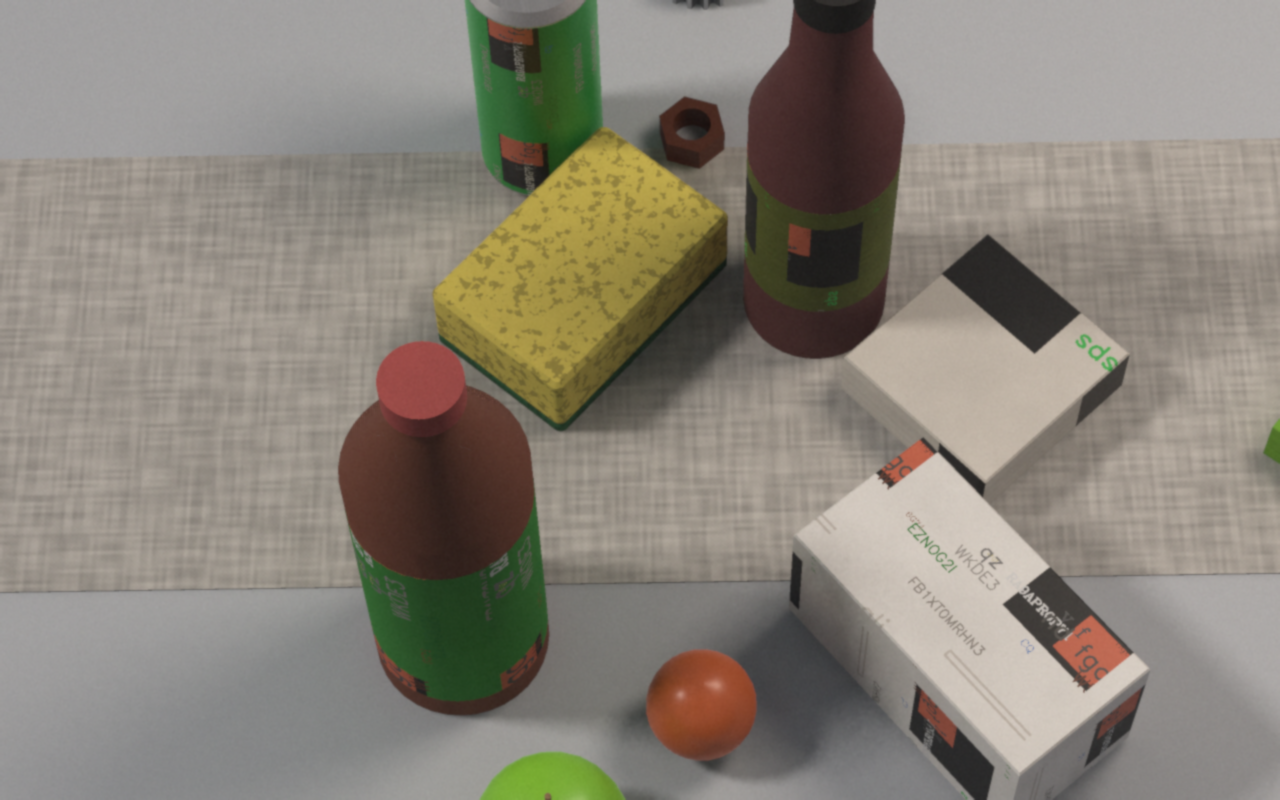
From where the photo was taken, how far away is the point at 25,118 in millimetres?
1339

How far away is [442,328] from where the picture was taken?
1.267 metres

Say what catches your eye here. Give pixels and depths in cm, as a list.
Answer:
- ball [701, 704]: 115.9 cm
- sponge [581, 278]: 124.9 cm

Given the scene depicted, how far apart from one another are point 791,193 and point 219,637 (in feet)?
0.952

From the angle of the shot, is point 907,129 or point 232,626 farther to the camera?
point 907,129

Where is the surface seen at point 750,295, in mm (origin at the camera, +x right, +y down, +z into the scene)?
(46, -43, 1264)

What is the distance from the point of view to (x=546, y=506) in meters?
1.244

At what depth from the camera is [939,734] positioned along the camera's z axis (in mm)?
1160

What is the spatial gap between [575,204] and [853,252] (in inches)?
5.09

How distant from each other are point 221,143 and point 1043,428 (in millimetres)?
381

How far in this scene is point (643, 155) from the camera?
127.6cm

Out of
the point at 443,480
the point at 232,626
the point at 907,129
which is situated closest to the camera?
the point at 443,480

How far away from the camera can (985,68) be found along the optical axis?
4.407 ft

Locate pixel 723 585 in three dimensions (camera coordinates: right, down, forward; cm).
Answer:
(3.4, 7.5, 122.8)

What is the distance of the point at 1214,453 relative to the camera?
125.1cm

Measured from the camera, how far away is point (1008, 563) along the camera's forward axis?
45.41 inches

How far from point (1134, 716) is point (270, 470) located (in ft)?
1.192

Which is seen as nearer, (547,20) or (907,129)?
(547,20)
